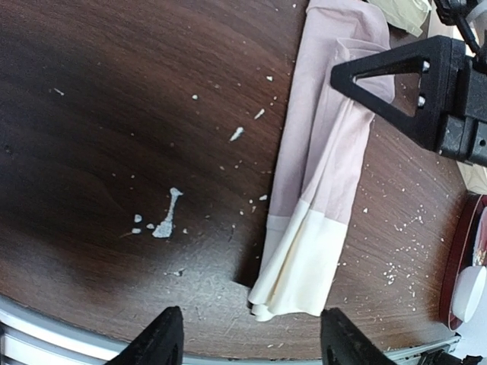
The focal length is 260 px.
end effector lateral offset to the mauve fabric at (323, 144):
Right: 4.8 cm.
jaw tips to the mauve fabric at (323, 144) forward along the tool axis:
10.7 cm.
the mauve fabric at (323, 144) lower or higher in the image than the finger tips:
Higher.
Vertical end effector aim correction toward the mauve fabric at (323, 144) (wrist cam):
Up.
